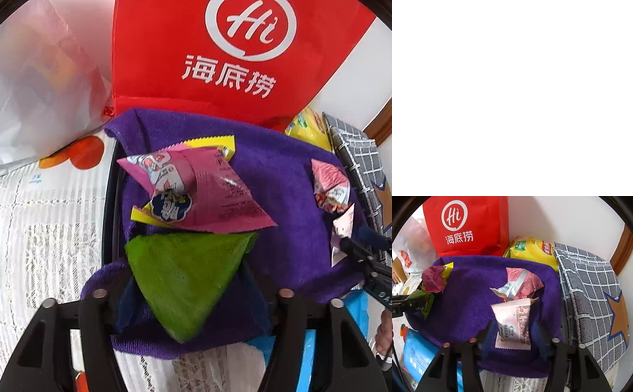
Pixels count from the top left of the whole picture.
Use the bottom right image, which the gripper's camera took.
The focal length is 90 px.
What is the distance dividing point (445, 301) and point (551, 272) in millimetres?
234

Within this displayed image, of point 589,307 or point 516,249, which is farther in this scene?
point 516,249

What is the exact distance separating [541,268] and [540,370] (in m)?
0.181

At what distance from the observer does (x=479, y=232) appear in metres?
0.149

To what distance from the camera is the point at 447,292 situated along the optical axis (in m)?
0.175

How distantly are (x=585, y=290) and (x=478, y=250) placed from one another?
0.858 ft

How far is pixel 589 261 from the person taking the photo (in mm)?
187

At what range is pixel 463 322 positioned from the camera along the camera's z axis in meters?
0.144

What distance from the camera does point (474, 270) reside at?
20.9cm

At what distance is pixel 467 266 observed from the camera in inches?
8.35

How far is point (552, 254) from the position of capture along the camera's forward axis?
0.210m

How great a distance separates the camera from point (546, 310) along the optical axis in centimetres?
13.9

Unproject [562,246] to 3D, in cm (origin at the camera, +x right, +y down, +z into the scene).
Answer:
(13.2, -14.2, 20.1)

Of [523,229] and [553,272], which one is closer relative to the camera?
[553,272]

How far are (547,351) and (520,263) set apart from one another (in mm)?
176

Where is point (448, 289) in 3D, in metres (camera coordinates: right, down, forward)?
(-0.156, -0.022, 0.180)
